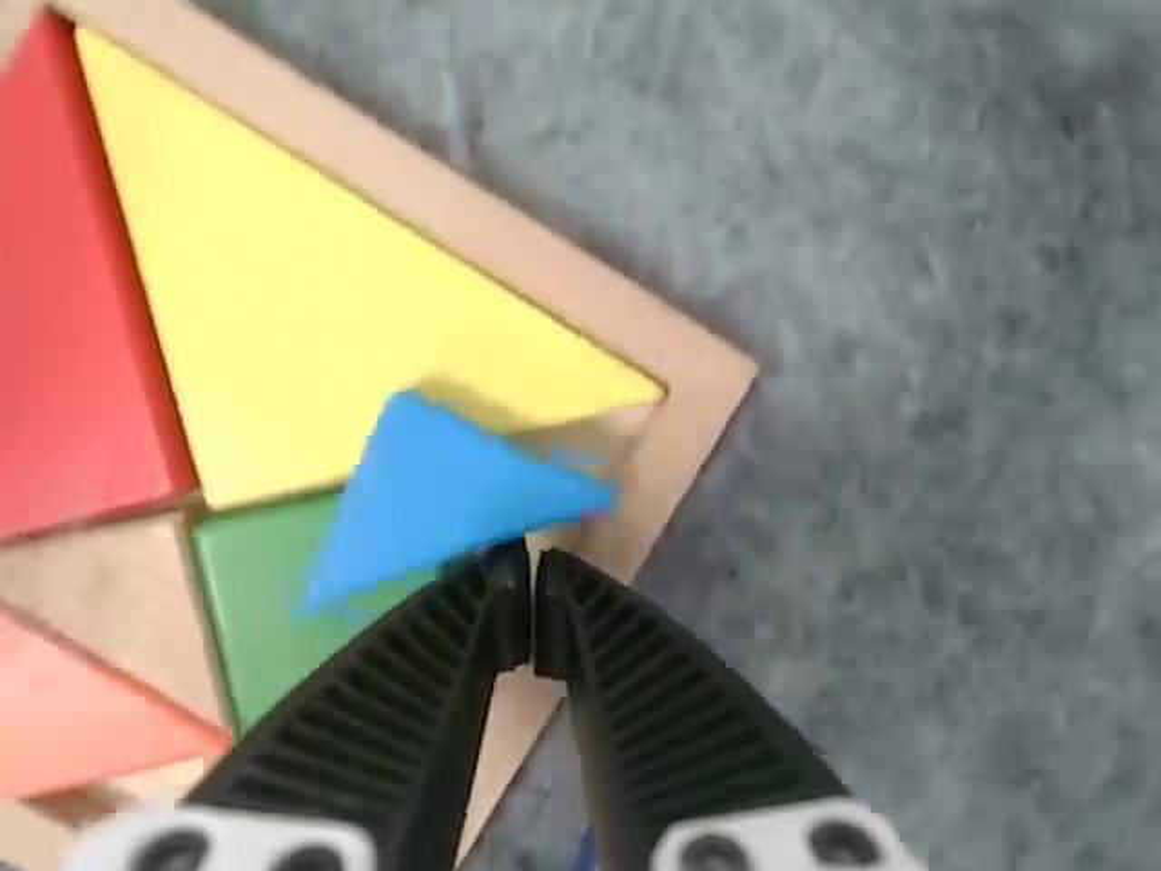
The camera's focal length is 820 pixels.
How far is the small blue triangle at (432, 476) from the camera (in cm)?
11.4
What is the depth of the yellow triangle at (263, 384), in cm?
11.5
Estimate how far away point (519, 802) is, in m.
0.134
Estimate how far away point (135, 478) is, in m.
0.115
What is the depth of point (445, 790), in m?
0.090
